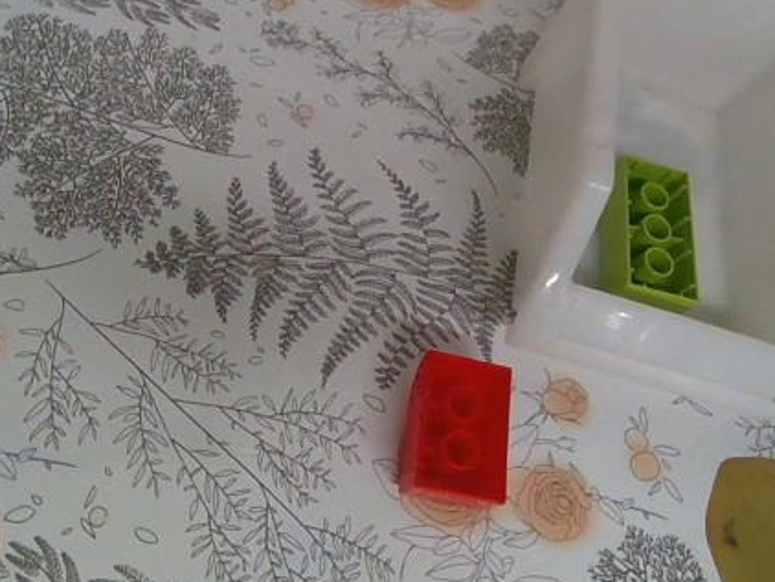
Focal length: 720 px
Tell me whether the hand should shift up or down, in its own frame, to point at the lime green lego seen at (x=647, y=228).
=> down
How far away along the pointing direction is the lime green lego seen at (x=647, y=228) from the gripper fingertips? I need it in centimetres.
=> ~20.8 cm
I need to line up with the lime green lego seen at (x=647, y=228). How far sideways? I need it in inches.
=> 5.1 in right
